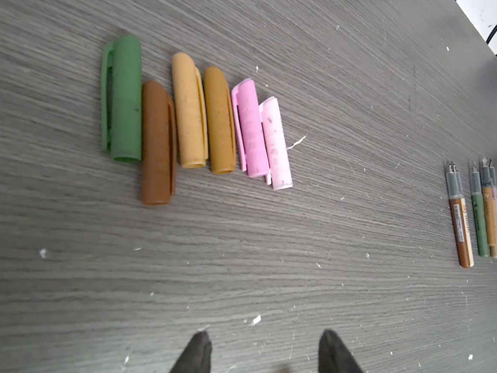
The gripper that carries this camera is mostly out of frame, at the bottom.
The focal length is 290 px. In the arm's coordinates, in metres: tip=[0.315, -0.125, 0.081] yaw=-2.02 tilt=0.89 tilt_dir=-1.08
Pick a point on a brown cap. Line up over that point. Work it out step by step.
Brown cap: pixel (159, 107)
Going straight down, the gripper lands at: (179, 314)
Error right in the image ≈ -0.022 m
Error up in the image ≈ 0.096 m
Image right, in the arm's axes = (cos(yaw), sin(yaw)) = (cos(-2.02), sin(-2.02)) = (-0.434, -0.901)
Image up, in the arm's axes = (-sin(yaw), cos(yaw)) = (0.901, -0.434)
Move = error right * image right + error up * image up = -0.022 * (-0.434, -0.901) + 0.096 * (0.901, -0.434) = (0.096, -0.022) m
Target = tip + move = (0.315, -0.125) + (0.096, -0.022) = (0.411, -0.147) m
Length of the move = sqrt(0.096^2 + (-0.022)^2) = 0.098 m
Lined up before the move (within 0.02 m)? 0.098 >= 0.02, so no
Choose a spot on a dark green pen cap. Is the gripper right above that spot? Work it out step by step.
Dark green pen cap: pixel (122, 54)
Going straight down, the gripper lands at: (179, 314)
Error right in the image ≈ -0.041 m
Error up in the image ≈ 0.117 m
Image right, in the arm's axes = (cos(yaw), sin(yaw)) = (cos(-2.02), sin(-2.02)) = (-0.434, -0.901)
Image up, in the arm's axes = (-sin(yaw), cos(yaw)) = (0.901, -0.434)
Move = error right * image right + error up * image up = -0.041 * (-0.434, -0.901) + 0.117 * (0.901, -0.434) = (0.123, -0.014) m
Target = tip + move = (0.315, -0.125) + (0.123, -0.014) = (0.438, -0.139) m
Length of the move = sqrt(0.123^2 + (-0.014)^2) = 0.124 m
Lined up (within 0.02 m)? 0.124 >= 0.02, so no
